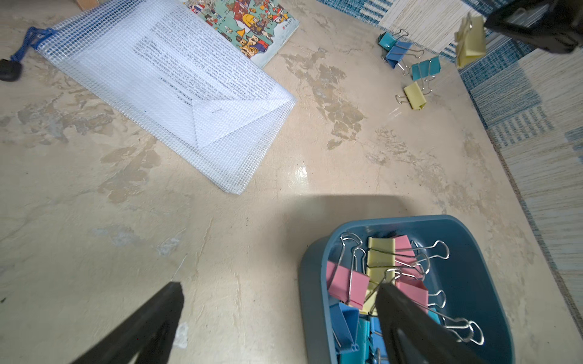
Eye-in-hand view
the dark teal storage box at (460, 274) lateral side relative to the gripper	Right.
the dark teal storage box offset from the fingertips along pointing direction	0.13 metres.
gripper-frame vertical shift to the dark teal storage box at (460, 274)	0.15 metres down.
